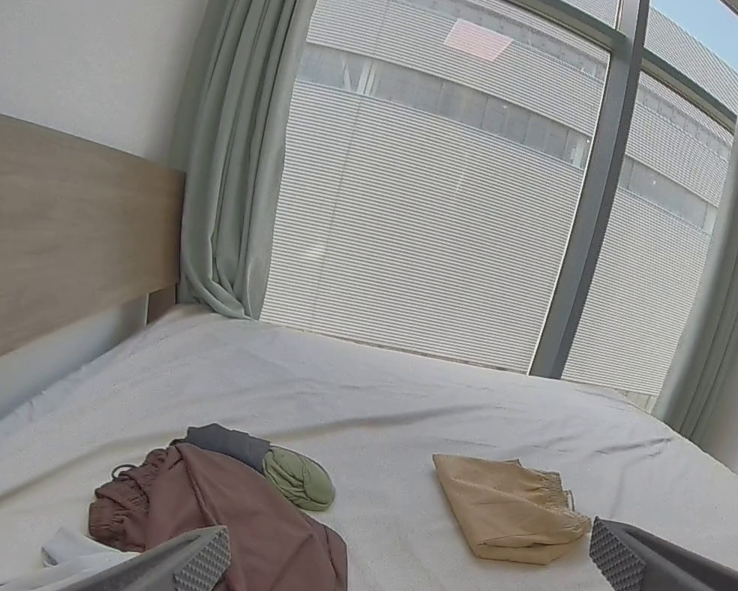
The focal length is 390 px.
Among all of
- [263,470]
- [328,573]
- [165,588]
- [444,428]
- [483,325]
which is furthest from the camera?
[483,325]

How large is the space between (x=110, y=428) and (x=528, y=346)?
164.8 centimetres

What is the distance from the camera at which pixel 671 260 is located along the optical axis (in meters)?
1.617

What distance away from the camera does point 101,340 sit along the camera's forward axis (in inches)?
36.88

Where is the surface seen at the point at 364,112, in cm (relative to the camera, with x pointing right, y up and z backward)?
(-2.6, 72.4, -147.2)

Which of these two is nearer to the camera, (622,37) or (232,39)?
(232,39)

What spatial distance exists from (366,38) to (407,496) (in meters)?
1.603

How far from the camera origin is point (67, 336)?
0.780 m

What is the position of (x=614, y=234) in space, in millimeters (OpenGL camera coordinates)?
(1118, 303, -1578)

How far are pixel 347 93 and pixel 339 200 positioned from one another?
429 millimetres

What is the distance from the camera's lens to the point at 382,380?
113.1 centimetres

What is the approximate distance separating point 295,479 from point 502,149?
1530 mm

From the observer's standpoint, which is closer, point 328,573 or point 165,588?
point 165,588

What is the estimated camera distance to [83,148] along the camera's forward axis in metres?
0.709

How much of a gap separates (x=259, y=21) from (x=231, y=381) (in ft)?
3.879

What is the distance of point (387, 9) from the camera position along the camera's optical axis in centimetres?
141.2

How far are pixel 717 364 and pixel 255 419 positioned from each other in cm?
221.0

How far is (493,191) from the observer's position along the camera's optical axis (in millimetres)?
1593

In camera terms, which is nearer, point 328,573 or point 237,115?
point 328,573

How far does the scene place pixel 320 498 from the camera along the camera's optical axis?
1.772 feet

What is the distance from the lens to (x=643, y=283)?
161.5 cm

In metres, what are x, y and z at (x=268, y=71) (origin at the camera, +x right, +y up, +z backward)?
(-0.349, 0.771, -1.237)

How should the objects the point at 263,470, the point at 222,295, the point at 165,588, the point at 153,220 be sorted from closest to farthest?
the point at 165,588 < the point at 263,470 < the point at 153,220 < the point at 222,295
